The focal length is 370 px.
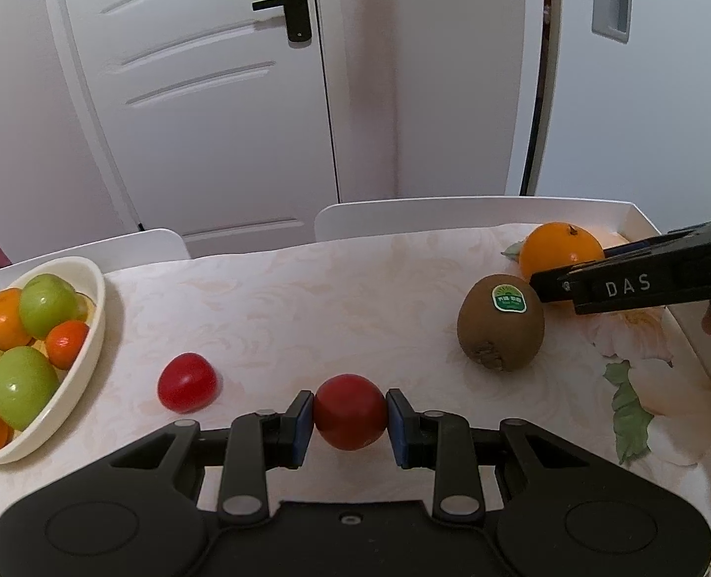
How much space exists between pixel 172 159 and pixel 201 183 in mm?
136

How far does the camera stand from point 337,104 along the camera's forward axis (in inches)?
39.26

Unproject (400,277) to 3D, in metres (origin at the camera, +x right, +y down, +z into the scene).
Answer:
(0.031, -0.007, 0.250)

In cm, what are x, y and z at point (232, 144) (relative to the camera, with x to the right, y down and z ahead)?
(-38.8, -46.1, 106.4)

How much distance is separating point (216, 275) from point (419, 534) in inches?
9.64

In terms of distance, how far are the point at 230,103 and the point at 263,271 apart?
94.3 centimetres

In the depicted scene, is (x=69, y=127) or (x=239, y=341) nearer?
(x=239, y=341)

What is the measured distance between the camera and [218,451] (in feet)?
0.302

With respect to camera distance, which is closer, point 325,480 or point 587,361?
point 325,480

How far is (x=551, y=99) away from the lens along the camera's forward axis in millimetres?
265

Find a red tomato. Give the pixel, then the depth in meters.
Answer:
(350, 417), 0.132 meters

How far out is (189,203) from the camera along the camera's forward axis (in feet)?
3.924

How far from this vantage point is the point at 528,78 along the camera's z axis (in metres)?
0.252

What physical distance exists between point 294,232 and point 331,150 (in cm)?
35.0

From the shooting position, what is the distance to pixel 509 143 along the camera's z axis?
1.001 feet

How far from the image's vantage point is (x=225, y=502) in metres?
0.057

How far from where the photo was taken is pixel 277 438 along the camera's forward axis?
0.331 ft

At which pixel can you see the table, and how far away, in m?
(307, 300), 0.240 m

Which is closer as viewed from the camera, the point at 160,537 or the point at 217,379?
the point at 160,537
